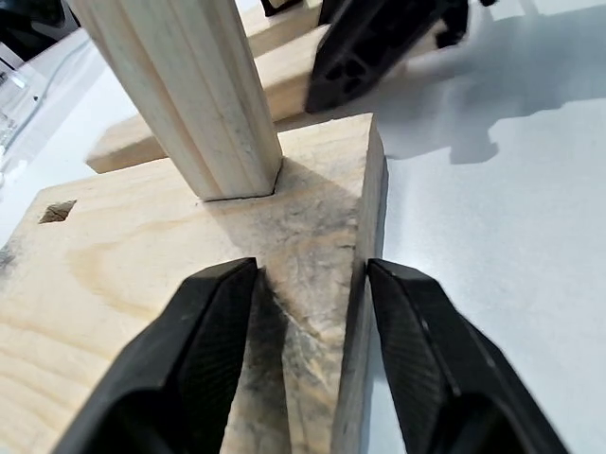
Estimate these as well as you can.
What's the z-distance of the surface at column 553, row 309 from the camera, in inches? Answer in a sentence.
The distance from the camera to the surface at column 553, row 309 is 3.7in.
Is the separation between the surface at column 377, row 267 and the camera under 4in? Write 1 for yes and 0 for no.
1
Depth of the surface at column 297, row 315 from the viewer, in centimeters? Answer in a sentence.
The surface at column 297, row 315 sits 8.9cm from the camera.
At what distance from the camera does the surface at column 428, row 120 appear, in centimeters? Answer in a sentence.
The distance from the camera to the surface at column 428, row 120 is 14.8cm.
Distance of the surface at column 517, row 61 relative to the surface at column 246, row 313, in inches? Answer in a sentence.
The distance from the surface at column 246, row 313 to the surface at column 517, row 61 is 7.1in.
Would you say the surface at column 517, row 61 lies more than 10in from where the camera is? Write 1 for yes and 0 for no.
0
